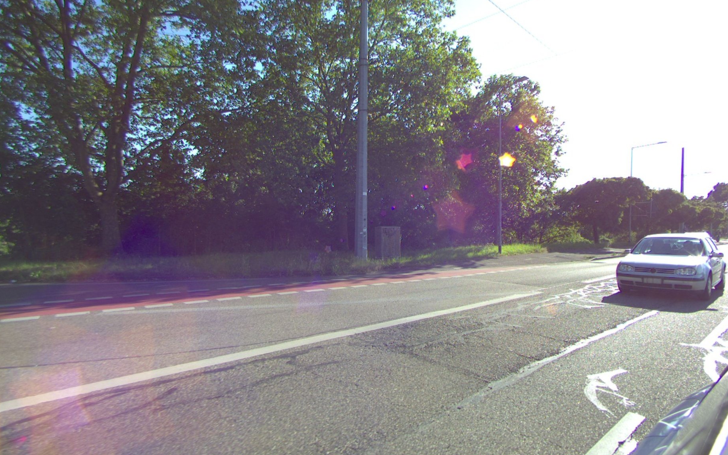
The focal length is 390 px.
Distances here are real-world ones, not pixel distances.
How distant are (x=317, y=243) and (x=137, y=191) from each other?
9.91 metres

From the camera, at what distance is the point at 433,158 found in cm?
1699

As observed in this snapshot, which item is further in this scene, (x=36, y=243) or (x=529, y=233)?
(x=529, y=233)

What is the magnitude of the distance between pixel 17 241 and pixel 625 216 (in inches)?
1631

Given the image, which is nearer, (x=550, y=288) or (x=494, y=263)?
(x=550, y=288)

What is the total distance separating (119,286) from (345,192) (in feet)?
34.5

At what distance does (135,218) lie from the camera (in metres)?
17.7

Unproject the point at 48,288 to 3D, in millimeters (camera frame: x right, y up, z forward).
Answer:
(-8067, -1491, 9891)

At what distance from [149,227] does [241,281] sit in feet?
33.8

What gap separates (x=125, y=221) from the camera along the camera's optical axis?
1935 cm

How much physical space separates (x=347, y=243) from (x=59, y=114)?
43.5 feet

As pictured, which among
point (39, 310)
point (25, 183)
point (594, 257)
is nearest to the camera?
point (39, 310)

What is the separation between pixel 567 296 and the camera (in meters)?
8.71

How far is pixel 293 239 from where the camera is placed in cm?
2066

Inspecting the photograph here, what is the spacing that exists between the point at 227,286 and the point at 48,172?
11963 mm

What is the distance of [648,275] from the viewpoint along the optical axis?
29.9ft

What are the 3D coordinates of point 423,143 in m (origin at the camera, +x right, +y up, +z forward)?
(2.42, 3.28, 16.09)

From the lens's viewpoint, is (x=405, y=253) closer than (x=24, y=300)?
No

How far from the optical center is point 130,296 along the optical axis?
28.1 ft

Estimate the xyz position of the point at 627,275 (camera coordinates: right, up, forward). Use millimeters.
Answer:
(6180, -1089, 9407)

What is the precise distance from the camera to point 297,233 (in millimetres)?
23494

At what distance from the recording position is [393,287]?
10.0 metres

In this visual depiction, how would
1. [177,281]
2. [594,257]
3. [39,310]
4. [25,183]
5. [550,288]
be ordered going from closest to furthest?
1. [39,310]
2. [550,288]
3. [177,281]
4. [25,183]
5. [594,257]
